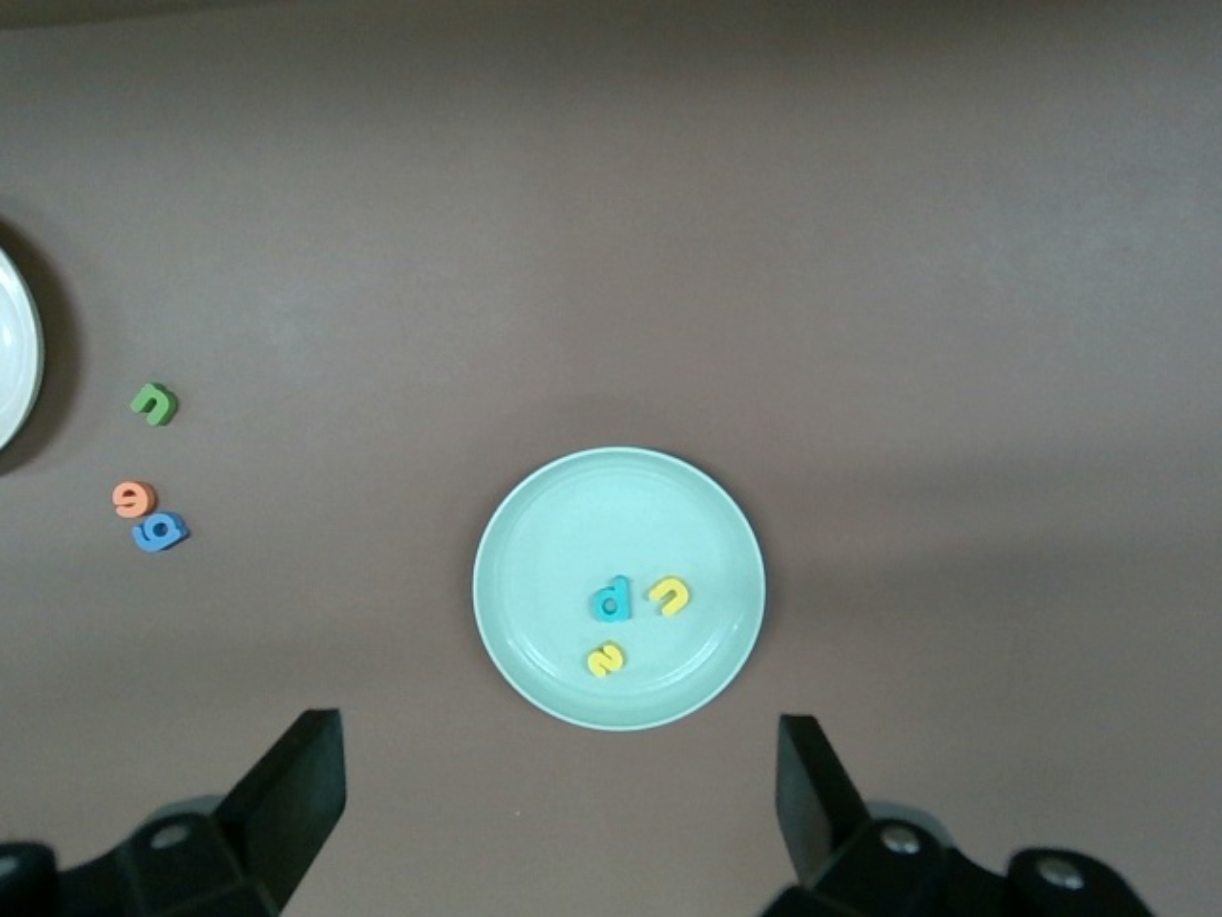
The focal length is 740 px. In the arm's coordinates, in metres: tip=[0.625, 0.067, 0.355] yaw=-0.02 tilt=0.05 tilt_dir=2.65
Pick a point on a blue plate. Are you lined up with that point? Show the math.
Blue plate: pixel (604, 524)
Spot straight below the gripper: (617, 500)
Gap right in the image ≈ -0.010 m
Gap up in the image ≈ -0.017 m
Image right, in the arm's axes = (cos(yaw), sin(yaw)) = (cos(-0.02), sin(-0.02)) = (1.000, -0.020)
Image up, in the arm's axes = (-sin(yaw), cos(yaw)) = (0.020, 1.000)
Move = gap right × image right + gap up × image up = -0.010 × (1.000, -0.020) + (-0.017) × (0.020, 1.000) = (-0.010, -0.017) m
New position = tip + move = (0.625, 0.067) + (-0.010, -0.017) = (0.615, 0.050) m
Distance to move = √((-0.010)² + (-0.017)²) = 0.01972 m
Lined up (within 0.02 m)? 0.01972 < 0.02, so yes
